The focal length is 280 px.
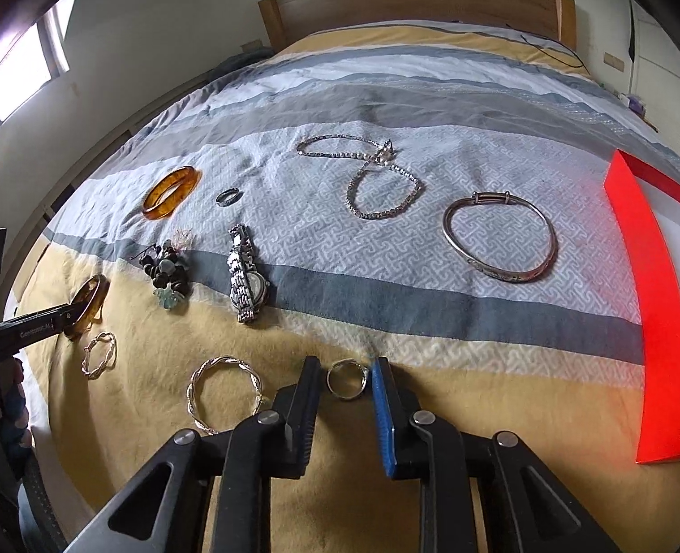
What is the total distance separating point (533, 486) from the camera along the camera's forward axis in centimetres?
3.9

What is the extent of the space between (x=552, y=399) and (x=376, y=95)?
1.196 ft

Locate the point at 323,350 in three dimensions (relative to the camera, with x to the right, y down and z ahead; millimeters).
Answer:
(-7, 32, 117)

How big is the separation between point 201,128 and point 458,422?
57.8cm

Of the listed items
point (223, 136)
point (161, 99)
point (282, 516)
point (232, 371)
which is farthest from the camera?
point (161, 99)

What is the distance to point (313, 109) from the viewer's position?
304mm

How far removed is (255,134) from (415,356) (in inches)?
12.14

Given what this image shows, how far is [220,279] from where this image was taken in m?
0.153

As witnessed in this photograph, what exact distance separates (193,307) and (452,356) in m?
0.138

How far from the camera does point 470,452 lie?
59 millimetres

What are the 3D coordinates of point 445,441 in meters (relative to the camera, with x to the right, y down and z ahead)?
(0.028, 0.043, 0.059)

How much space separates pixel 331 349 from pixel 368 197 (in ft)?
0.338

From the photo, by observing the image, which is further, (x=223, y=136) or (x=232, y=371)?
(x=223, y=136)

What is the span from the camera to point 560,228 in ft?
0.421

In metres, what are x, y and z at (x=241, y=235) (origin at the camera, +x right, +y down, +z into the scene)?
(-0.064, -0.027, 0.170)

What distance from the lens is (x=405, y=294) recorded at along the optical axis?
0.126 metres

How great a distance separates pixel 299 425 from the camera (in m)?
0.069

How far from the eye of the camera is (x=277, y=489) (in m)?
0.079

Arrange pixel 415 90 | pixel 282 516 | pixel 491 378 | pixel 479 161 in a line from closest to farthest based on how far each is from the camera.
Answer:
pixel 282 516
pixel 491 378
pixel 479 161
pixel 415 90

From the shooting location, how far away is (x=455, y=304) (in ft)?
0.386

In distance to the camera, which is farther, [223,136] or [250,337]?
[223,136]

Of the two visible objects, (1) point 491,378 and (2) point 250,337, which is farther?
(2) point 250,337

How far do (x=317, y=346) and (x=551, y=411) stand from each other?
0.348 feet
